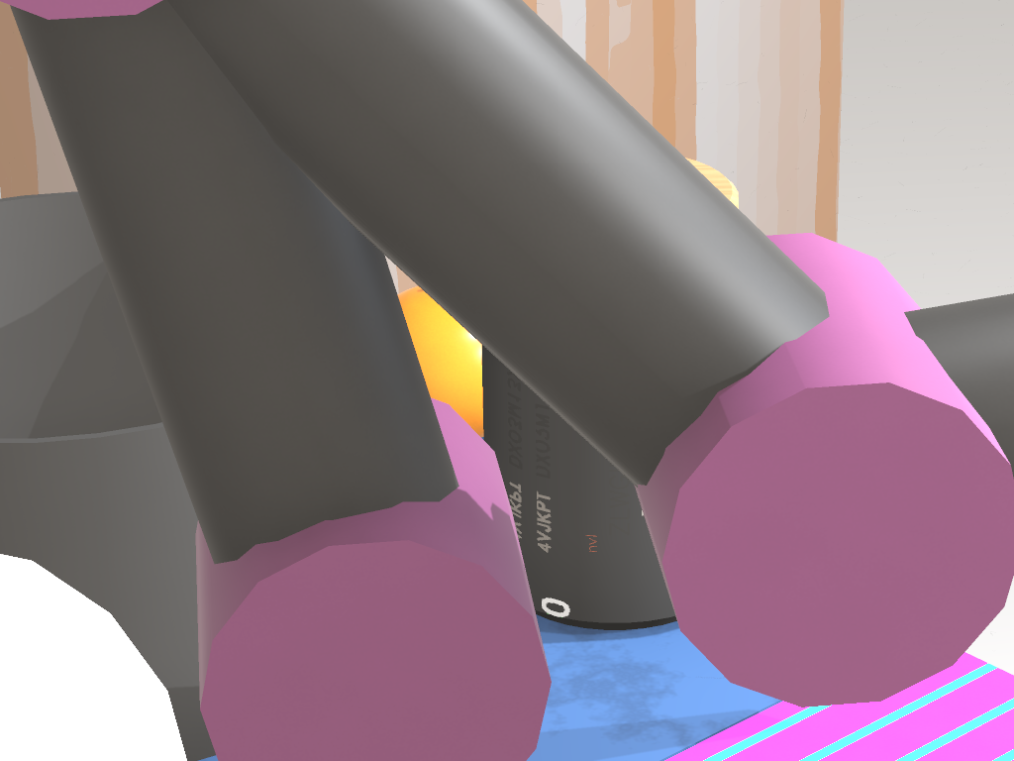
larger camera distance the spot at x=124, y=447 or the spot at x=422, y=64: The spot at x=124, y=447.
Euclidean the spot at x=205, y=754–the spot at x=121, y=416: 18.6 cm.
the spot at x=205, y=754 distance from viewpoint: 94.3 cm.
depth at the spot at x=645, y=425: 71.0 cm.
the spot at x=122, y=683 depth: 56.3 cm.
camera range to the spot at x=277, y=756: 74.1 cm.
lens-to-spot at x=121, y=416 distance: 109.3 cm.
